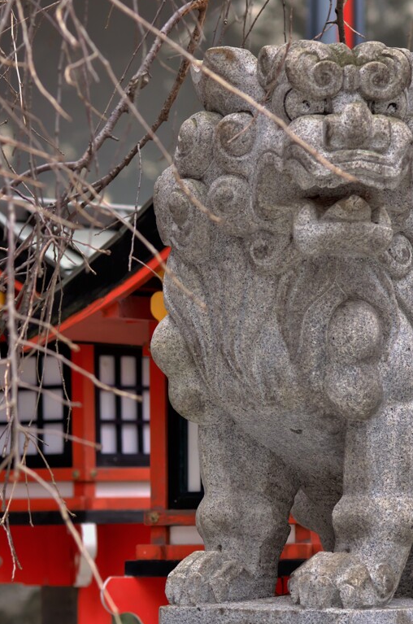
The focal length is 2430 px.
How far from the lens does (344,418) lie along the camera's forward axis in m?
5.37

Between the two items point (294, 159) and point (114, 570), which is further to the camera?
point (114, 570)

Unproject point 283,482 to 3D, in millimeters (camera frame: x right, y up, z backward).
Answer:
(184, -408, -5813)

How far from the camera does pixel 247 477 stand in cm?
575

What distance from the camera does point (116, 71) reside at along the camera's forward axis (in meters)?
17.7

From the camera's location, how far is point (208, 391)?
5.68 metres

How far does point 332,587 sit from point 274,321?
0.65 m

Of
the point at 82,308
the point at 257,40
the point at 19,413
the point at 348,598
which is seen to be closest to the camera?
the point at 348,598

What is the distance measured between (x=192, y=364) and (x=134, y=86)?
708 millimetres

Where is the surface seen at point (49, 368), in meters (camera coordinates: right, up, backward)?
(-0.73, -0.26, -11.34)

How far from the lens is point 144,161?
679 inches

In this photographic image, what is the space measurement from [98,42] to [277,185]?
40.8ft

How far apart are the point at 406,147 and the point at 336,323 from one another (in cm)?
42

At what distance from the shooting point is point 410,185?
210 inches

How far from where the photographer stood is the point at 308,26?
43.0ft

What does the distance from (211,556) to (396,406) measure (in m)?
0.63

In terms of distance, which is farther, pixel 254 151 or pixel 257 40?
pixel 257 40

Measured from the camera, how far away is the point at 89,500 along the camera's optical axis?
1095 cm

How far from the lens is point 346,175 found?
4107mm

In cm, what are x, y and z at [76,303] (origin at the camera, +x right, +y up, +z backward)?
(-51, 3, -951)

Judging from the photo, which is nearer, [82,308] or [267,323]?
[267,323]

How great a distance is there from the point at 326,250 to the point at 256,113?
1.21 ft

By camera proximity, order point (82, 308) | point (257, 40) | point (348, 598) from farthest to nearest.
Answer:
1. point (257, 40)
2. point (82, 308)
3. point (348, 598)
